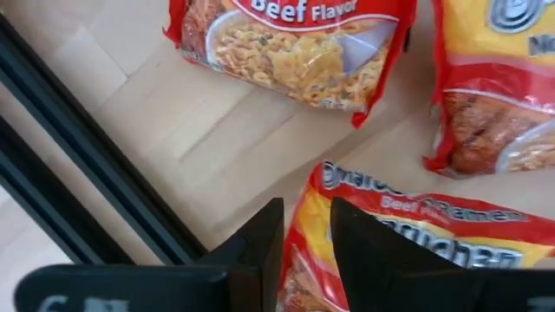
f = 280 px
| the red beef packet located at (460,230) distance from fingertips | 3.1 in. |
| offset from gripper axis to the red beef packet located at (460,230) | Right by 2.9 in, down by 0.8 in. |
